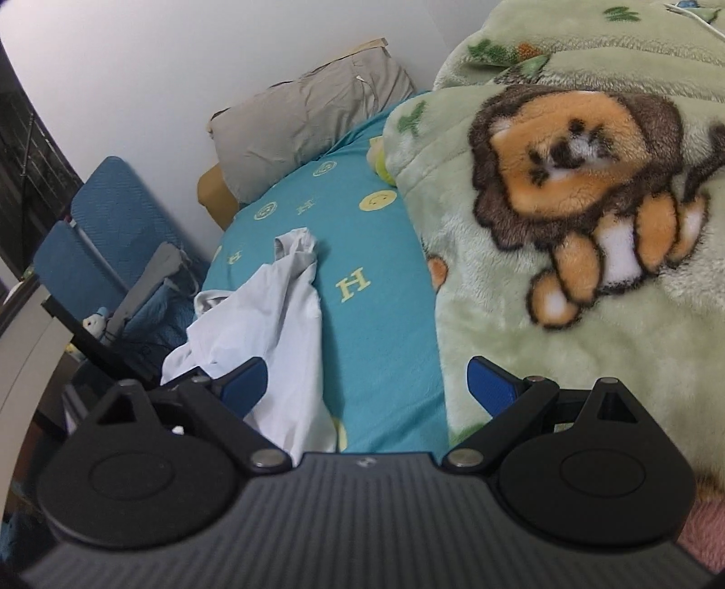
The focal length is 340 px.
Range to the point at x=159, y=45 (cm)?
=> 82.9 centimeters
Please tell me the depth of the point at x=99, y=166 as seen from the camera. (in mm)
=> 966 millimeters
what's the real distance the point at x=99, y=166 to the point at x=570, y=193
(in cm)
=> 149.6 centimeters
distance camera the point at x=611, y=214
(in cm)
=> 16.1 centimeters
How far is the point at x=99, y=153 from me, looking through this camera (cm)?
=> 97.1 centimeters
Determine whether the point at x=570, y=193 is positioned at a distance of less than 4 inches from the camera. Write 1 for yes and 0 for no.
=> 0
